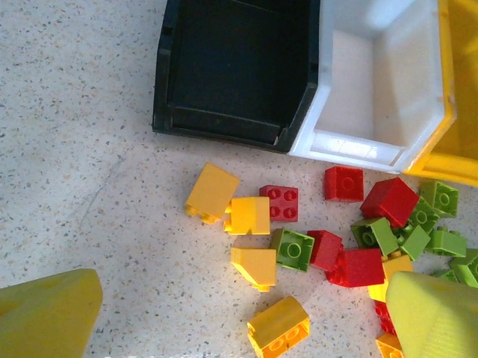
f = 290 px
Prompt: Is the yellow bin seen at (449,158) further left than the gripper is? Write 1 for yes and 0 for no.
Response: 0

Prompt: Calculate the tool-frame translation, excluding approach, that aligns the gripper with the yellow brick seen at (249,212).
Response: 0.5 cm right; 6.4 cm down

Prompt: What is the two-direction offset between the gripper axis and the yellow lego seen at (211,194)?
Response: 2.6 cm left; 4.6 cm down

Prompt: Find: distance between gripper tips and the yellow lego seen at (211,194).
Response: roughly 14.6 cm

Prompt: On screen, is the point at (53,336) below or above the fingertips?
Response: below

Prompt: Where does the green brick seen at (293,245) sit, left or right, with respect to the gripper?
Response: right

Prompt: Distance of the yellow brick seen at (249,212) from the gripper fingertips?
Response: roughly 15.2 cm

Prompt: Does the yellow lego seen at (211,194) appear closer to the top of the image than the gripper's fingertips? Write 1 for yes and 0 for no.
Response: 1

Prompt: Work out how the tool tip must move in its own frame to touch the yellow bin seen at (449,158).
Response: 21.0 cm right; 4.3 cm down; 20.8 cm forward

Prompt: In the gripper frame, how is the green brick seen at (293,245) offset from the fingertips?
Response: 4.5 cm right; 9.9 cm down; 13.8 cm forward

